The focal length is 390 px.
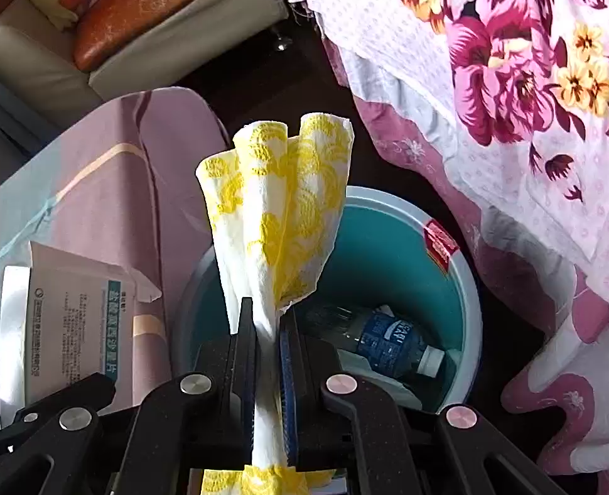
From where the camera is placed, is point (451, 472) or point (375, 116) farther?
point (375, 116)

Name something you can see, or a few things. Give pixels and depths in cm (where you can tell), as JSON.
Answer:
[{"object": "bin", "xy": [461, 286], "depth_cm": 24.4}, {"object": "carton", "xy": [71, 318]}, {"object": "plastic bottle", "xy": [392, 337], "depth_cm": 38.2}]

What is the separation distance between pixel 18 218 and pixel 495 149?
1.727 ft

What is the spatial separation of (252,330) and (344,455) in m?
0.046

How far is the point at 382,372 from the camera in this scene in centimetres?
38.1

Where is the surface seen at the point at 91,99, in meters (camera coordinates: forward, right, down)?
(0.993, -0.651, -0.448)

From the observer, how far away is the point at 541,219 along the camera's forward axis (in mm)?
263

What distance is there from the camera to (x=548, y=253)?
299 millimetres

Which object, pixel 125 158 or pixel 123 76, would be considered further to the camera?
pixel 123 76

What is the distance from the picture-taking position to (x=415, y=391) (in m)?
0.384

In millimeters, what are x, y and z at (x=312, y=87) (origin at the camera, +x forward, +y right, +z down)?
(1077, 31, -471)

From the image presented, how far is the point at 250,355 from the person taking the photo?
0.094 m

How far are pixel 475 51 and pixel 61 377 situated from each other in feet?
1.021

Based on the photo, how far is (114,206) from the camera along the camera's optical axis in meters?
0.319

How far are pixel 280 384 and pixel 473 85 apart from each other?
0.793ft

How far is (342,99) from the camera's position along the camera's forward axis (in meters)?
1.006

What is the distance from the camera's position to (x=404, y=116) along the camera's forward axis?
494 millimetres

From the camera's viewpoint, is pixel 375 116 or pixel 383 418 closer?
pixel 383 418
